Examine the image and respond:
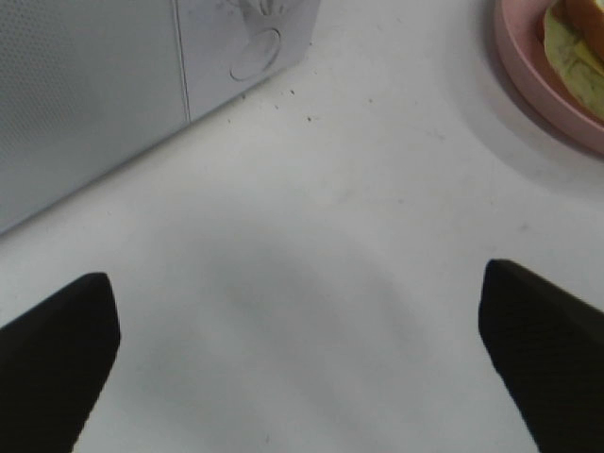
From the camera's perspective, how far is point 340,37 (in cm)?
34.2

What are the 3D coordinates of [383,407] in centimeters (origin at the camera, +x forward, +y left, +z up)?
(24.4, -4.3, -10.5)

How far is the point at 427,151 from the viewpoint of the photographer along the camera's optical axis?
12.27 inches

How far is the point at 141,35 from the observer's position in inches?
7.92

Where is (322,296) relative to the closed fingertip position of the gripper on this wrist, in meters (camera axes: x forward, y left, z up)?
(0.141, -0.012, -0.020)

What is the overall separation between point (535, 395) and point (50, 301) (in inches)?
4.15

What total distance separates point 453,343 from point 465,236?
6.6 centimetres

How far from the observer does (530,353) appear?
0.330 ft

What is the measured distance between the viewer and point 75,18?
17.2 cm

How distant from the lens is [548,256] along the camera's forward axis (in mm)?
293

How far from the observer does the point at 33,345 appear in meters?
0.09

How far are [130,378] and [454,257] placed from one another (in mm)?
192

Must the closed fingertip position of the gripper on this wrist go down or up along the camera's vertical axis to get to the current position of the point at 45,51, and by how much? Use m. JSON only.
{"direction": "up", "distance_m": 0.089}

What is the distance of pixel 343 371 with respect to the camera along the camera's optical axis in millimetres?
248

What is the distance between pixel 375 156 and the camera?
0.999 feet

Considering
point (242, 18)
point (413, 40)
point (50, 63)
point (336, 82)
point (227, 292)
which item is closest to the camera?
point (50, 63)

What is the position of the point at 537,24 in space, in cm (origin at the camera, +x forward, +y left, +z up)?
(36.2, -18.2, 14.0)

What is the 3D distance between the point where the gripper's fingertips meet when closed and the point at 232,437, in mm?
138

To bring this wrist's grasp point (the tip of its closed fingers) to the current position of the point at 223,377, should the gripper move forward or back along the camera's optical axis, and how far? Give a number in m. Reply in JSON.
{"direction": "forward", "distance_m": 0.118}

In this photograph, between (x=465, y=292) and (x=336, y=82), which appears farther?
(x=336, y=82)

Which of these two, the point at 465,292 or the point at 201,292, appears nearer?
the point at 201,292

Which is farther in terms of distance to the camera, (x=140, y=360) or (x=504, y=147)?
(x=504, y=147)

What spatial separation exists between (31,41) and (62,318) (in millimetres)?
116

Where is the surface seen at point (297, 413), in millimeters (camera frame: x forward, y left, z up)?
(237, 1, -105)

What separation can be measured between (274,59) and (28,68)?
0.14 meters

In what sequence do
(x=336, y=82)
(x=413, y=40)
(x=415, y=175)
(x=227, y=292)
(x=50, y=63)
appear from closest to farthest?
(x=50, y=63)
(x=227, y=292)
(x=415, y=175)
(x=336, y=82)
(x=413, y=40)

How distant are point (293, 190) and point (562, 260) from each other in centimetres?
17.3
